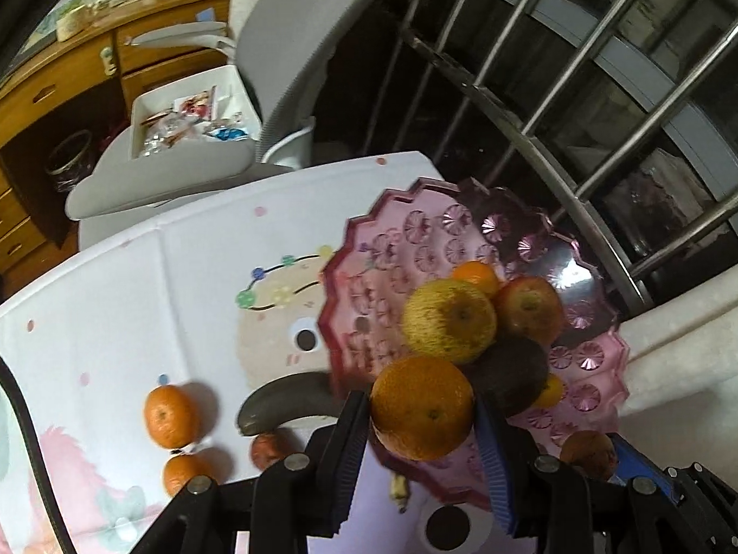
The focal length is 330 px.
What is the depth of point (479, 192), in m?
0.293
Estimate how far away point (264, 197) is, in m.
0.294
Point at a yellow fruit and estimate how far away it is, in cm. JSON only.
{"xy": [450, 322], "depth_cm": 23.2}
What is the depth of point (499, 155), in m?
0.437
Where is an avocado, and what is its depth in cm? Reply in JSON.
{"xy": [510, 370], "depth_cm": 22.6}
